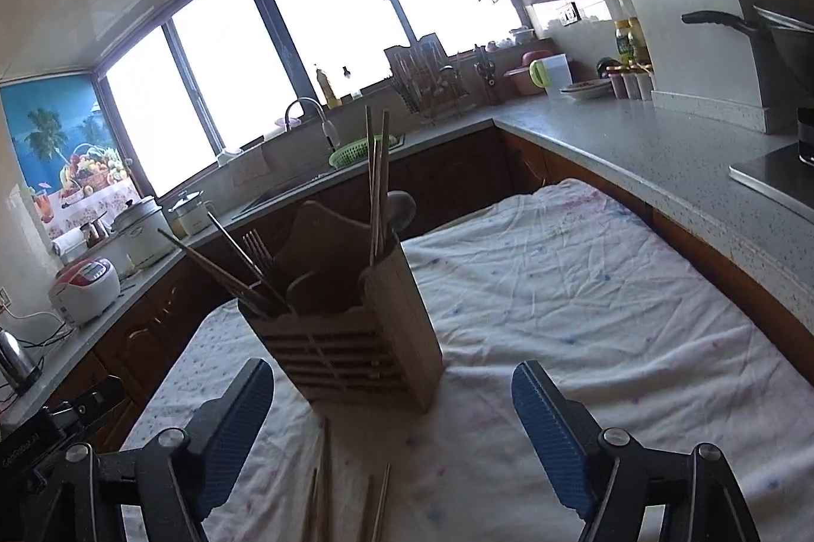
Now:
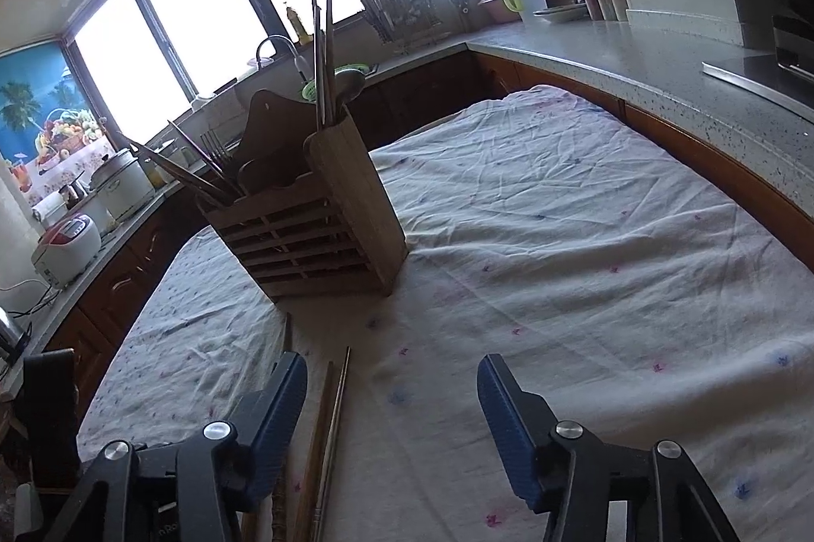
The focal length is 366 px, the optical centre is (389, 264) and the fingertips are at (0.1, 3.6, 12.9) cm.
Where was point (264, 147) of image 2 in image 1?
[312, 262]
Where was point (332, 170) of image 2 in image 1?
[384, 307]
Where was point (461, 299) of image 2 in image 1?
[495, 425]
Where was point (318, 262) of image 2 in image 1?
[359, 379]
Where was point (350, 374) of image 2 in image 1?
[390, 490]
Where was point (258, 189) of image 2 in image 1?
[306, 312]
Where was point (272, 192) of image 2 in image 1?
[321, 318]
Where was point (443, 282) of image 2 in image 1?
[478, 406]
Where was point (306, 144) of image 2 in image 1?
[360, 281]
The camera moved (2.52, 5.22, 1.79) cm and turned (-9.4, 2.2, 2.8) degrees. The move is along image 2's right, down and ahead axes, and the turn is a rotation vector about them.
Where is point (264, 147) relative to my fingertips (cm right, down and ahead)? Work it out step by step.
Same point in image 1: (312, 262)
Lens distortion: too large to triangulate
Estimated depth ≈ 30.7 cm
Right of the camera ≈ -11.4 cm
Down from the camera ≈ -10.7 cm
From the fingertips = (right, down, depth) - fingertips = (-11.4, -10.7, 30.7) - (0.1, 3.6, 12.9) = (-11.5, -14.3, 17.8) cm
Between the fingers? no
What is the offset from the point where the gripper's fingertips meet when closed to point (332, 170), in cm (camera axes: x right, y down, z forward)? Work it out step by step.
Same point in image 1: (384, 307)
Lens distortion: small
Corrected for the turn = (384, 307) rotated by (9.4, -2.2, -2.8) degrees = (371, 247)
Parallax in y = 247 - 170 = 77 px
Pixels from centre = 247 - 264 = -17 px
Depth = (focal length × move down - pixels from centre × move ahead) / parallax = (366 × 5.22 - (-17) × 1.79) / 77 = (1910.52 - (-30.43)) / 77 = 1940.95 / 77 = 25.2 cm
Right of the camera ≈ -4.0 cm
Down from the camera ≈ -6.7 cm
From the fingertips = (right, down, depth) - fingertips = (-4.0, -6.7, 25.2) - (0.1, 3.6, 12.9) = (-4.1, -10.3, 12.3) cm
Between the fingers? no
